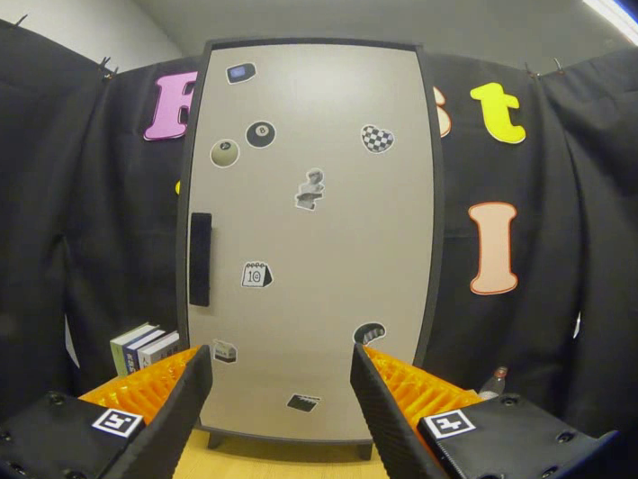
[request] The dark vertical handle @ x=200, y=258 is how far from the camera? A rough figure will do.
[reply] roughly 39 cm
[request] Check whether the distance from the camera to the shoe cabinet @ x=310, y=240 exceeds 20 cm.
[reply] yes
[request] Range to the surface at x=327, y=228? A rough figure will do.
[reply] roughly 40 cm
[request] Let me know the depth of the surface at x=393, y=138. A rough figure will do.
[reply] roughly 39 cm
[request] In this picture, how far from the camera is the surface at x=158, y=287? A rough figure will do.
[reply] roughly 87 cm
